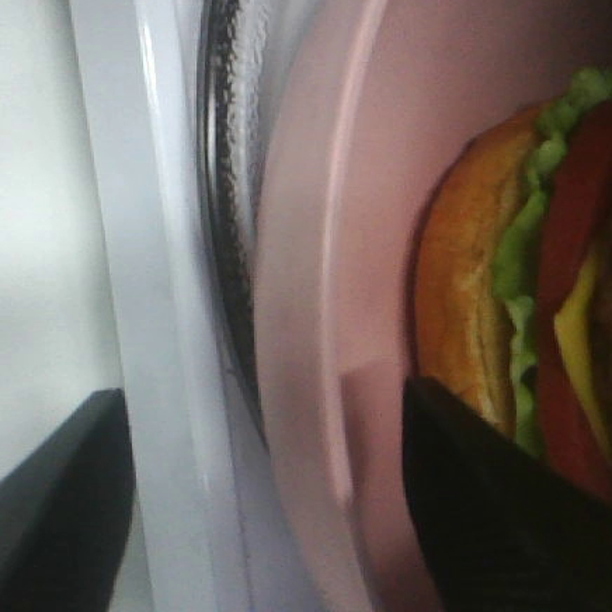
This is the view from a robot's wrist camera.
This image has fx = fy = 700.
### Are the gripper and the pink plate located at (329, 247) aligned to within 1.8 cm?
No

